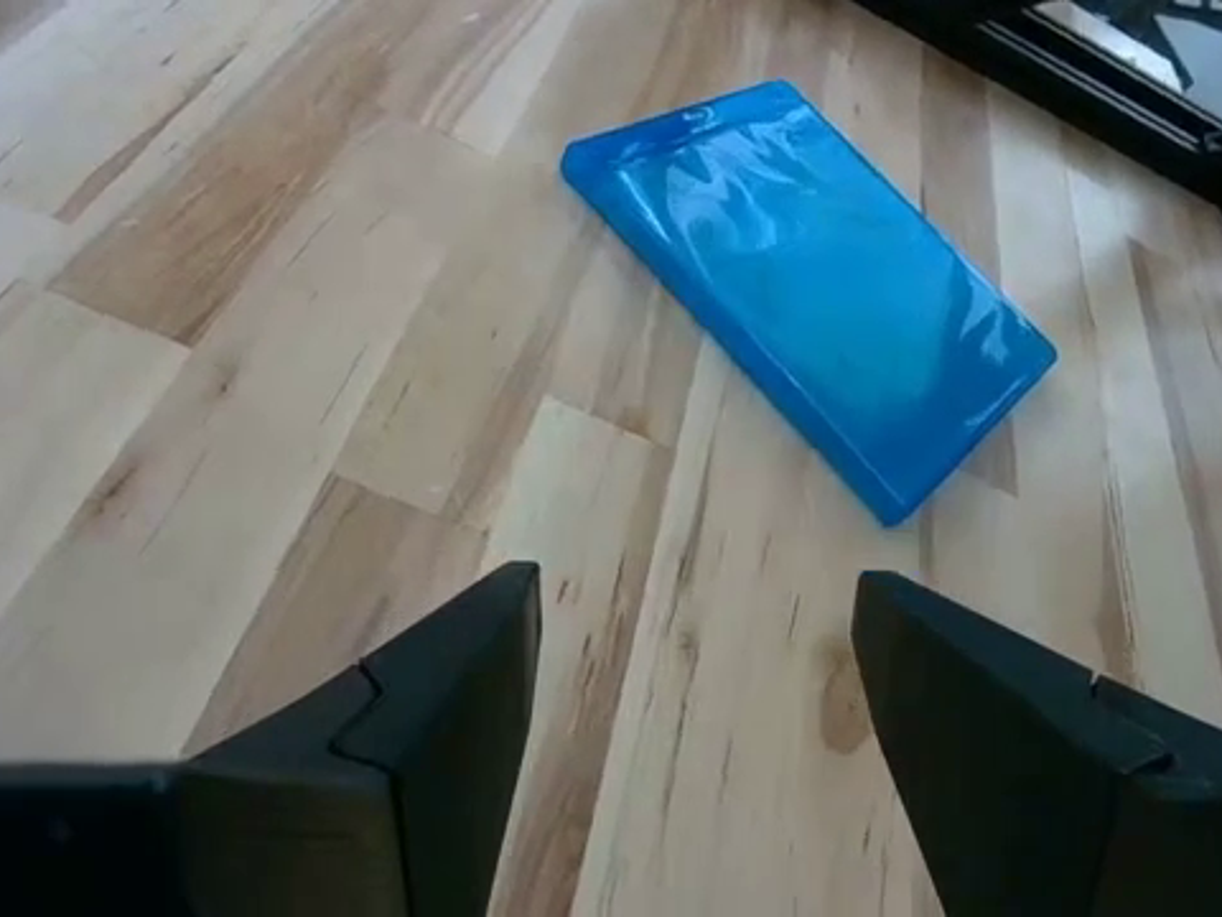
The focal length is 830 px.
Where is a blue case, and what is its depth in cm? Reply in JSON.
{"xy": [879, 342], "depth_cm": 30.3}
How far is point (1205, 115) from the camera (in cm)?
51.8
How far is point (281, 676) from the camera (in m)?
0.181
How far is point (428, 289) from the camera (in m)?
0.251
